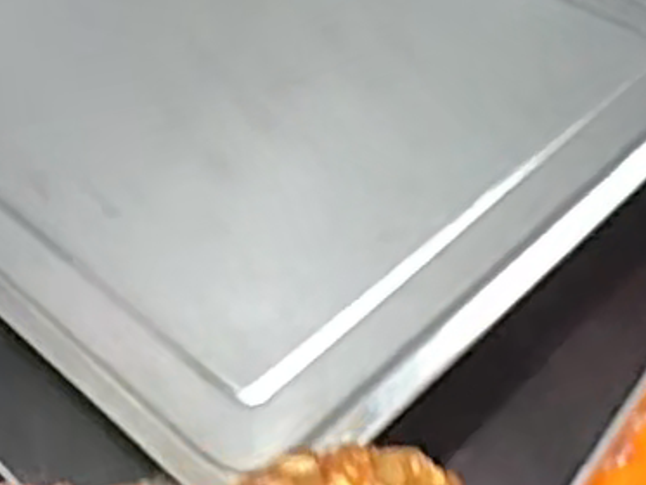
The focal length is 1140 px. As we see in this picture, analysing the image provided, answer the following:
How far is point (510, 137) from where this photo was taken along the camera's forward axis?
0.541 meters

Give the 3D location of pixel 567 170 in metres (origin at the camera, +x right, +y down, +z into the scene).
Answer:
(0.106, -0.033, 0.531)

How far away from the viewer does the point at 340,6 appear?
1.924 ft

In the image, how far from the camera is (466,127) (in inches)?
21.46

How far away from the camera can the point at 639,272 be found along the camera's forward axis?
56.8cm

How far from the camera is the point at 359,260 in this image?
1.629 ft

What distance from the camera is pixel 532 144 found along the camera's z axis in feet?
1.770

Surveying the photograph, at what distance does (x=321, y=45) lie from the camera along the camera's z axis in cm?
56.3

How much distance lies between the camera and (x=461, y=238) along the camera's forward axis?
49.0cm

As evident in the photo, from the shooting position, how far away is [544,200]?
51.4 cm

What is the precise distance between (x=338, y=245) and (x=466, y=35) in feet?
0.477

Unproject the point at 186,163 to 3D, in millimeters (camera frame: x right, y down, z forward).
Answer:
(-62, -35, 509)

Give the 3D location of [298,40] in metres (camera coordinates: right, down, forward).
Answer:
(-0.012, -0.100, 0.565)
